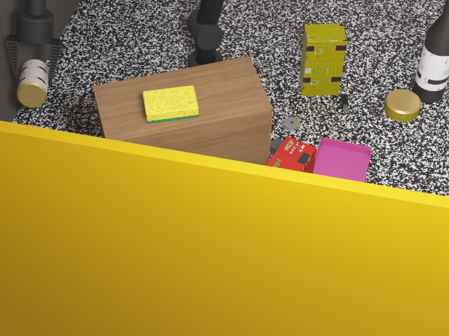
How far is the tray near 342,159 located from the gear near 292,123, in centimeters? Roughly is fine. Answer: 16
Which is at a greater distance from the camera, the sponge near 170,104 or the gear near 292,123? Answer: gear
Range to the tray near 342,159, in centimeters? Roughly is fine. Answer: 174
